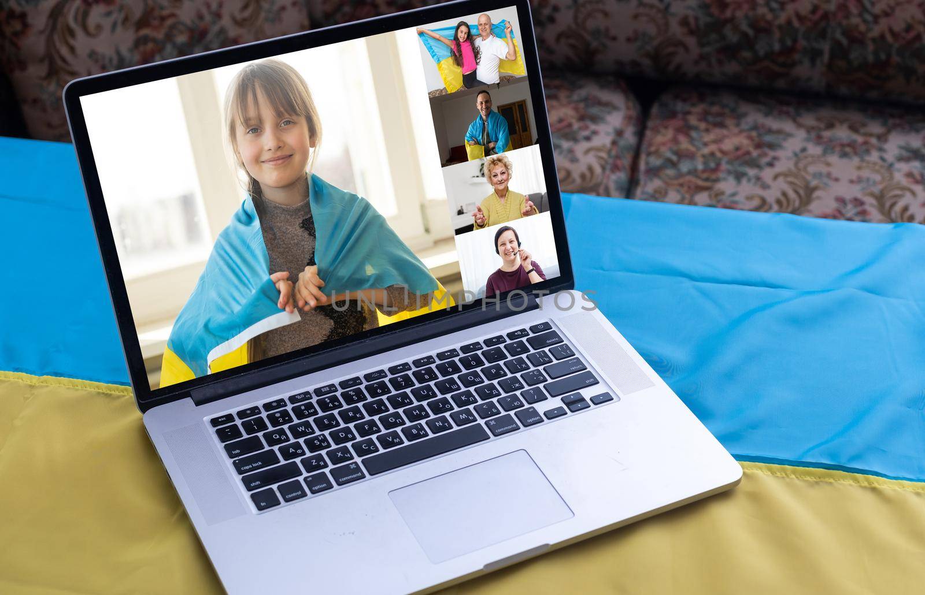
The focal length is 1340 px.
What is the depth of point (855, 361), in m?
1.055
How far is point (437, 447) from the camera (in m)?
0.942
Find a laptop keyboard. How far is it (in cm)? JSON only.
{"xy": [403, 413], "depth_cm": 96.5}
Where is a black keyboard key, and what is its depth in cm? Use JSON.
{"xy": [425, 449], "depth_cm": 94.0}
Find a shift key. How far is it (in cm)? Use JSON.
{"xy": [271, 476], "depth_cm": 91.8}
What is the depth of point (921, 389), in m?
1.026
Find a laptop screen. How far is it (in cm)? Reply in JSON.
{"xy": [321, 191], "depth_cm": 100.1}
